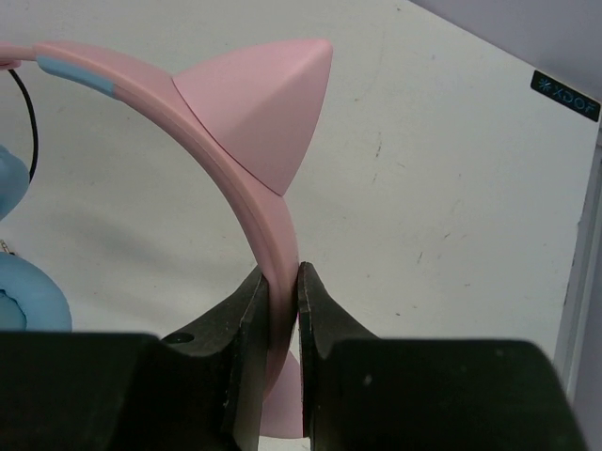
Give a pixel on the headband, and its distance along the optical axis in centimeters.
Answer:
[254,202], 10.9 centimeters

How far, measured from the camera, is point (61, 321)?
0.181 metres

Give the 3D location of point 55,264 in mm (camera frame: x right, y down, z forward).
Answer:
(-235, 32, 350)

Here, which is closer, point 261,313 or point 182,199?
point 261,313

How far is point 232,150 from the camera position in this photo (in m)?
0.105

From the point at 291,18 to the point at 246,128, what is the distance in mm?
424

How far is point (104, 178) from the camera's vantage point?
376 mm

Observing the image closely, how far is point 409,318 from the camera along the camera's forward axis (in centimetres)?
39.6

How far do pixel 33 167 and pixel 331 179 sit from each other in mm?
308

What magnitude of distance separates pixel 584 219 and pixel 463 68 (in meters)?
0.251

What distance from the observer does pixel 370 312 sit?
391 mm

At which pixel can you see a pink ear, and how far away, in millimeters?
(268, 108), 107 millimeters

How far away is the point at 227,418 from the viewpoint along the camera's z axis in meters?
0.065

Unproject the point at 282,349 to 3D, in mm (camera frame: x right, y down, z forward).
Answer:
(-7, 42, 130)

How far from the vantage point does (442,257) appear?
0.419 metres

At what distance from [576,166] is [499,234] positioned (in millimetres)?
160

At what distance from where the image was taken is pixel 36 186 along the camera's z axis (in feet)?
1.189

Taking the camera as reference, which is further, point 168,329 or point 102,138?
point 102,138

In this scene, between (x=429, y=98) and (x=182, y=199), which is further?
(x=429, y=98)
